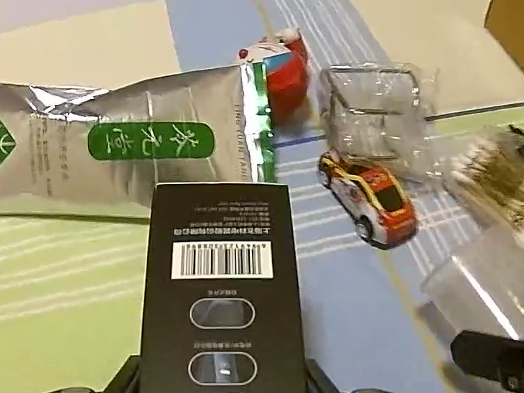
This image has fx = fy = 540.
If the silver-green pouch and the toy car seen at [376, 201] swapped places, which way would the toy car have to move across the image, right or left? left
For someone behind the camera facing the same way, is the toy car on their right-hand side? yes
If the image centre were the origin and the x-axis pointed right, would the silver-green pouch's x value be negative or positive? negative
